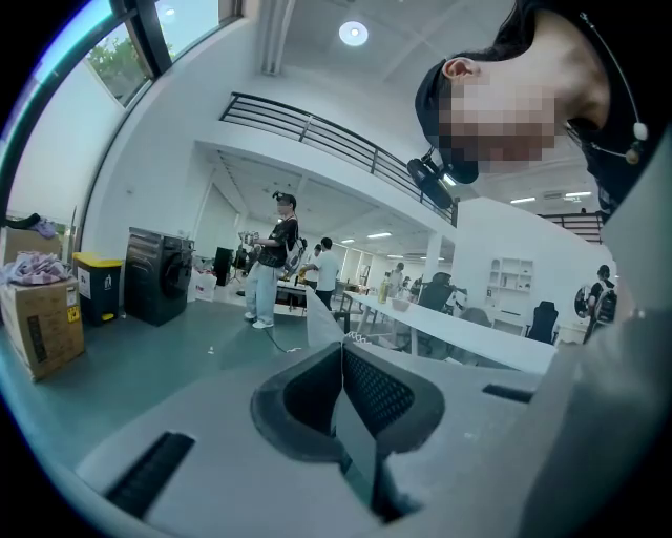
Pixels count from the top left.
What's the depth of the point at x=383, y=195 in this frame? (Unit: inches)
108.5 in
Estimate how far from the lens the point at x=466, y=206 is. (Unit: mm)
3481 mm
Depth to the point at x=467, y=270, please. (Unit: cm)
320.7 cm
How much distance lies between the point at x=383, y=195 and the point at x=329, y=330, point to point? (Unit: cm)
284.2 cm
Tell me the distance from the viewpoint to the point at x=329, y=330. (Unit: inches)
21.5 in
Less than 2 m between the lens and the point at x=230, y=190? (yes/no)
no
